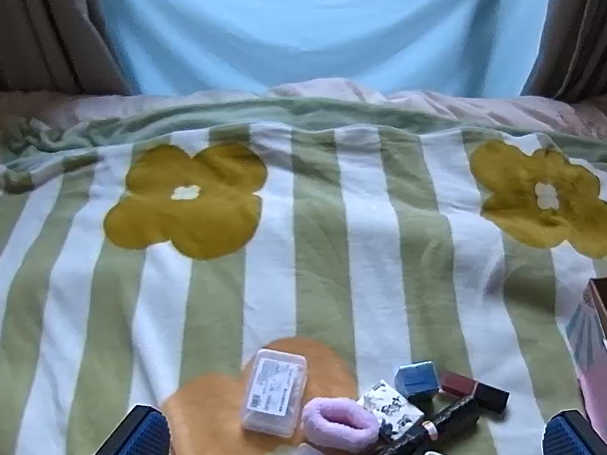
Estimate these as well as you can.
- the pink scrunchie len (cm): 8
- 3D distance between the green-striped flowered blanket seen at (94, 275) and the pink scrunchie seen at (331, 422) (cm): 37
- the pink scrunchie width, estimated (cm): 5
